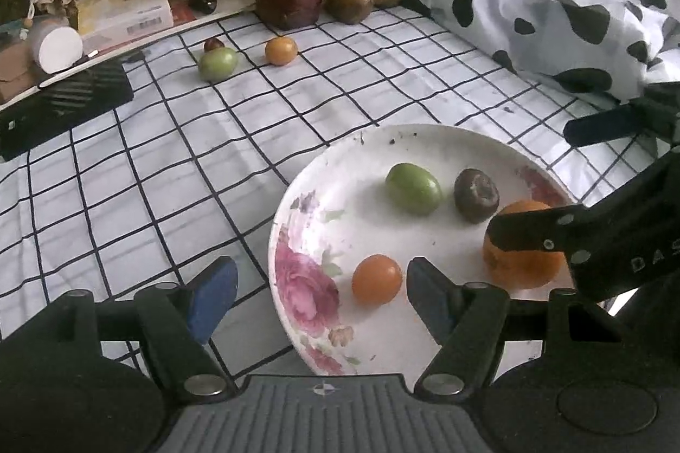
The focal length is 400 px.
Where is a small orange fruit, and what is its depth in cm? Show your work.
Pixel: (377, 278)
Edges: (377, 254), (377, 307)
Span in the image = 307 − 254 = 53 px
Physical span ≈ 2.9 cm
Distance = focal length × physical span ÷ span in the image = 400 × 2.9 ÷ 53 = 21.9 cm
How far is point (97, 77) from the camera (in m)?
0.345
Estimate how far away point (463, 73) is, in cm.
37.4
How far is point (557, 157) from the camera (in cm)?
30.1
